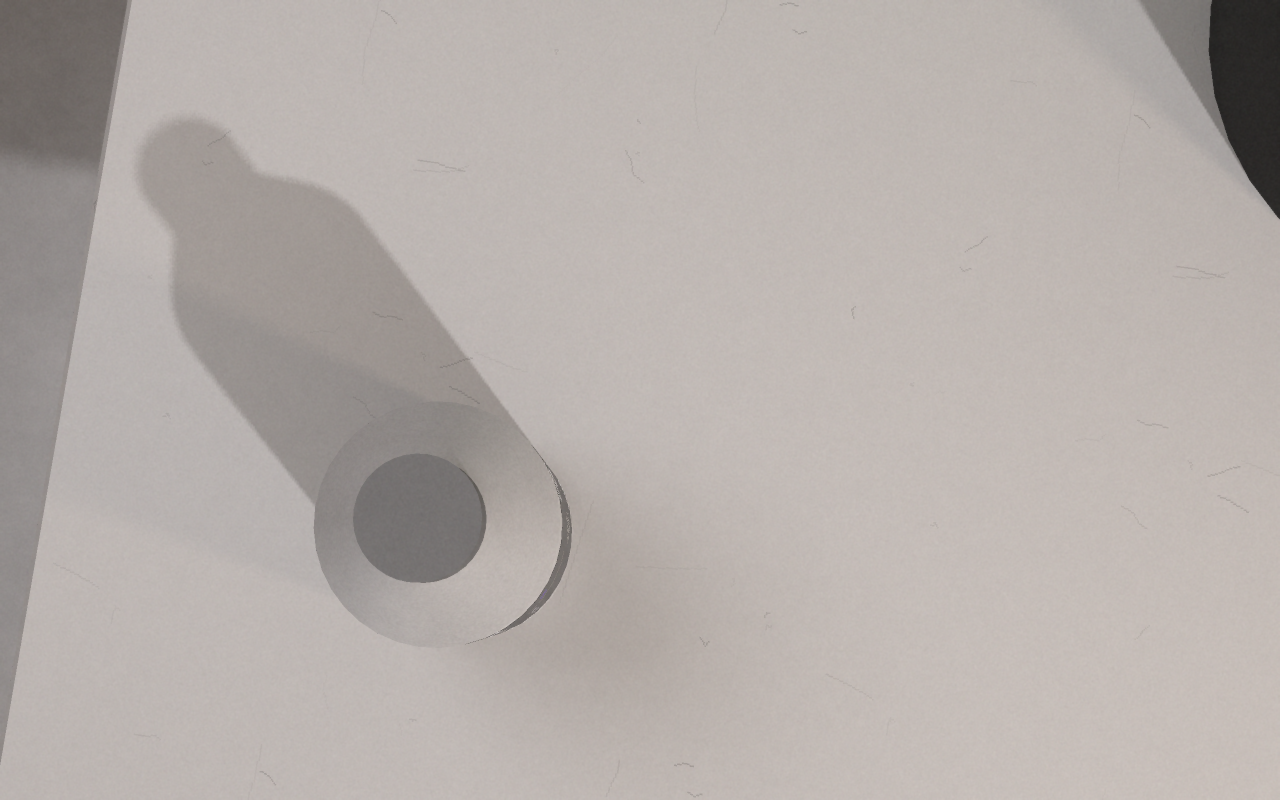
Going straight from point (507,570) to the bottle seen at (441,526) covers 0.033 m.
The camera depth at the bottle seen at (441,526) is 0.446 m.
The photo places point (9,141) at a depth of 1.256 m.
In this image, the depth of point (554,465) is roughly 0.585 m.
